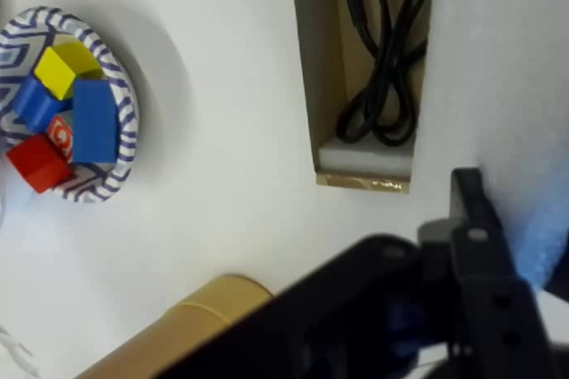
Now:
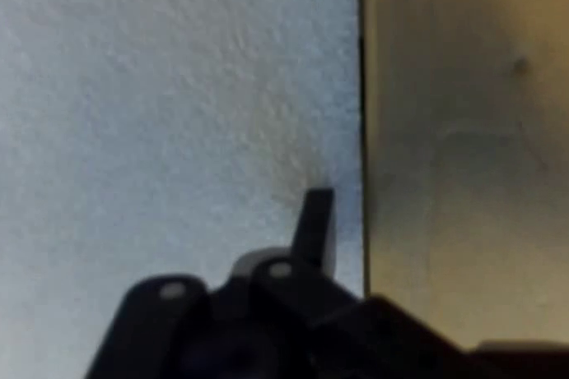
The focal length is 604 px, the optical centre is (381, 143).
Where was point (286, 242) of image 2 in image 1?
on the gripper
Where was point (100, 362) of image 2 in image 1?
on the gripper
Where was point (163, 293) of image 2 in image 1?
on the gripper
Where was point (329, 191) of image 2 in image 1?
on the gripper
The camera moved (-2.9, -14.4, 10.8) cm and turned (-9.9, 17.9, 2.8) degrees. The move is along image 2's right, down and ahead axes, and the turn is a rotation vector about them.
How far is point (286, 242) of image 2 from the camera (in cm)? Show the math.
Same point in image 1: it moves with the camera, so can't triangulate
Depth: about 16.2 cm
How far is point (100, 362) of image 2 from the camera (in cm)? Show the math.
Same point in image 1: it moves with the camera, so can't triangulate
Depth: about 9.0 cm
